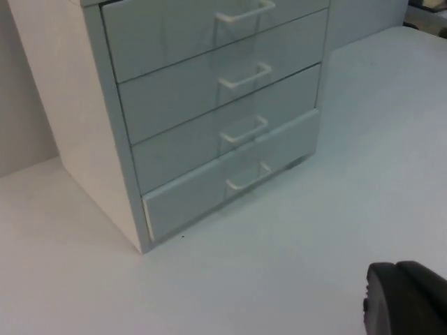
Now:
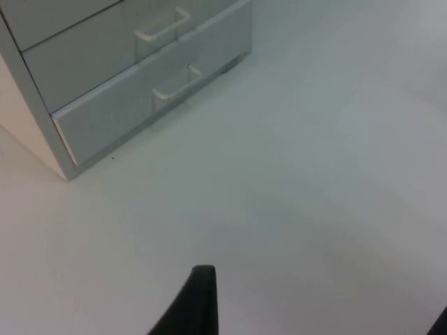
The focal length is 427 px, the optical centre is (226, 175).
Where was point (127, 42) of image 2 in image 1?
[213, 141]
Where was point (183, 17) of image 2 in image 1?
[262, 124]
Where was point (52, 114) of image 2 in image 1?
[142, 196]
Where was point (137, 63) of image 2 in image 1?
[217, 158]
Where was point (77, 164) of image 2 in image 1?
[154, 240]
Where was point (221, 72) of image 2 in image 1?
[286, 168]
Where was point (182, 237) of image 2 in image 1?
[240, 322]
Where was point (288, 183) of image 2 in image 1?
[344, 282]
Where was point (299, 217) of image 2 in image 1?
[354, 318]
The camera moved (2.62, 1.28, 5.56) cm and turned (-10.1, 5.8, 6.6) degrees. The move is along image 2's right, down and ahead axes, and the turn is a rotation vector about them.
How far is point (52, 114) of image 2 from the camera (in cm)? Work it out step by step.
Match in image 1: (142, 196)
Lens distortion: small
With the camera's turn undone = (142, 196) rotated by (10.1, -5.8, -6.6) degrees = (94, 133)
Shift in x = 94 - 52 = 42 px
Pixels from centre = 94 - 226 = -132 px
Depth = (focal length * move right - pixels from centre * move ahead) / shift = (427 * 2.62 - (-132) * 5.56) / 42 = (1118.74 - (-733.92)) / 42 = 1852.66 / 42 = 44.1 cm
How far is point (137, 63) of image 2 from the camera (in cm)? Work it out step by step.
Match in image 1: (217, 158)
Lens distortion: small
With the camera's turn undone = (217, 158) rotated by (10.1, -5.8, -6.6) degrees = (166, 85)
Shift in x = 166 - 137 = 29 px
Pixels from centre = 166 - 226 = -60 px
Depth = (focal length * move right - pixels from centre * move ahead) / shift = (427 * 2.62 - (-60) * 5.56) / 29 = (1118.74 - (-333.6)) / 29 = 1452.34 / 29 = 50.1 cm
